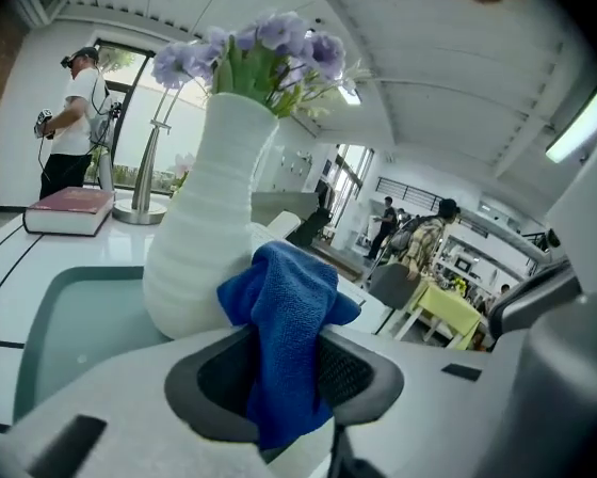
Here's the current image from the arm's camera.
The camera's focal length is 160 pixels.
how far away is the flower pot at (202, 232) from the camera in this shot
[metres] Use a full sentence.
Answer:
In camera coordinates, the flower pot at (202, 232) has a depth of 0.096 metres.
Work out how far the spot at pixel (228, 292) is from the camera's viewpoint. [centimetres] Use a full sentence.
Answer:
The spot at pixel (228, 292) appears at a camera distance of 9.6 centimetres.
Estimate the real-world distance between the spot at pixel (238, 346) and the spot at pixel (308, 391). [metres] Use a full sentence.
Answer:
Going straight from the spot at pixel (238, 346) to the spot at pixel (308, 391) covers 0.054 metres.
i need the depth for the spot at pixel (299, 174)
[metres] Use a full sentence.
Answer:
The spot at pixel (299, 174) has a depth from the camera of 3.349 metres.
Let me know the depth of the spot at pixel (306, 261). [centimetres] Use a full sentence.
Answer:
From the viewpoint of this photo, the spot at pixel (306, 261) is 11.0 centimetres away.
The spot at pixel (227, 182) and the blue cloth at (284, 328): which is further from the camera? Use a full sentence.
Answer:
Comparing how far the spot at pixel (227, 182) and the blue cloth at (284, 328) are from the camera, the farther is the spot at pixel (227, 182).
